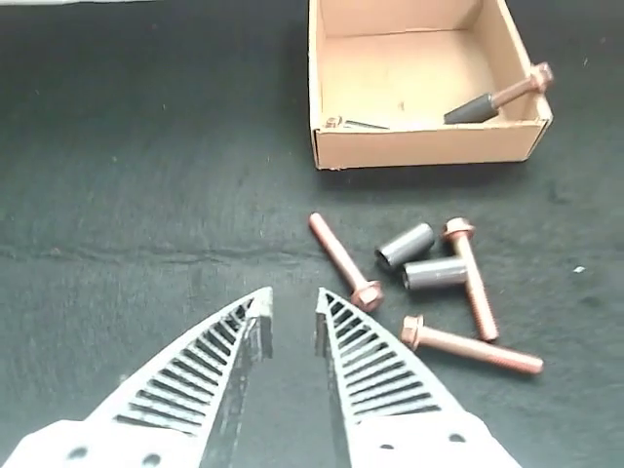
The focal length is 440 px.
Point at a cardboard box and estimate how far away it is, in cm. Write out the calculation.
Location: (429, 145)
Edge pixels: (308, 85), (551, 80)
Apparent size = sqrt((551 - 308)^2 + (85 - 80)^2) = 243 px
Real size ≈ 15.0 cm
Distance from the camera = focal length * real size / apparent size = 440 * 15.0 / 243 = 27.2 cm
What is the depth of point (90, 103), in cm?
34.4
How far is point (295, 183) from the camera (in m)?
0.30
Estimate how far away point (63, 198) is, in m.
0.30
